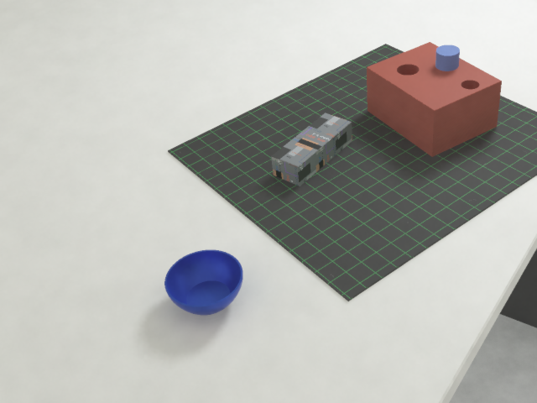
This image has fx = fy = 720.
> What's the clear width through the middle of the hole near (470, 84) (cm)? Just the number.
2.3
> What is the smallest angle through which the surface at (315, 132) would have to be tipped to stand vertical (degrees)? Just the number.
90
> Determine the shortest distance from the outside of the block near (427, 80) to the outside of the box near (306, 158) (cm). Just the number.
6.0
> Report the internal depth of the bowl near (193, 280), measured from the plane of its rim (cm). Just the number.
3.1
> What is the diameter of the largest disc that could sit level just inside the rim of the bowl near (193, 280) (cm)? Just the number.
8.0
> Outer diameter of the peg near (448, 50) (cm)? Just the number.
3.1
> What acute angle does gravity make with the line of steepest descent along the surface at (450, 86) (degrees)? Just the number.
90
